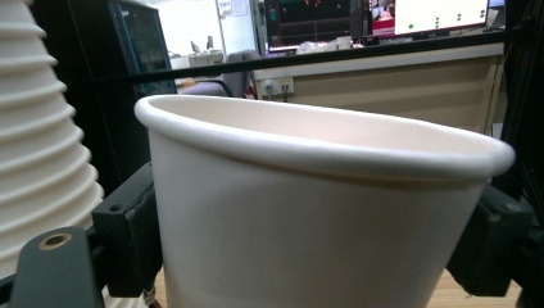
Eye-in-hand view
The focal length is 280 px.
[request] How far do you reckon the spot at pixel x=327, y=86 is from the spot at pixel x=411, y=134 (m)? Answer in a sentence.
[reply] The vector from the spot at pixel x=327, y=86 to the spot at pixel x=411, y=134 has a length of 1.45 meters.
[request] From the camera, how far is the spot at pixel x=445, y=87 (m)? Answer in a sentence.
[reply] In camera coordinates, the spot at pixel x=445, y=87 has a depth of 1.44 meters.
[request] At which pixel can you see a single white cup, and how far away, in m?
[reply] x=321, y=212, 0.05 meters
